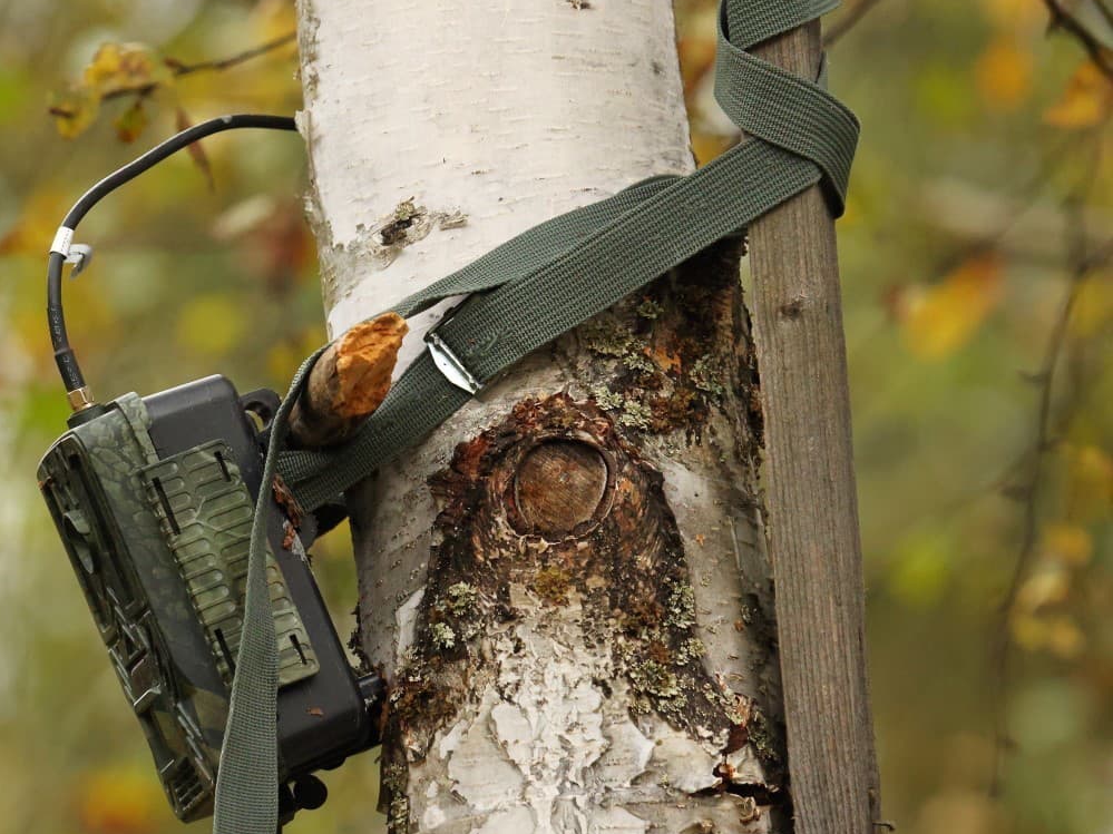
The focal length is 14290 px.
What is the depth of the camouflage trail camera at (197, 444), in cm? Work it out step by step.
Opposite edges: (184, 129), (290, 816)
True size ≈ 22.7 cm
Size in pixels = sqrt((290 - 184)^2 + (816 - 129)^2) = 695 px
Depth = focal length * true size / size in pixels = 14290 * 22.7 / 695 = 466.7 cm
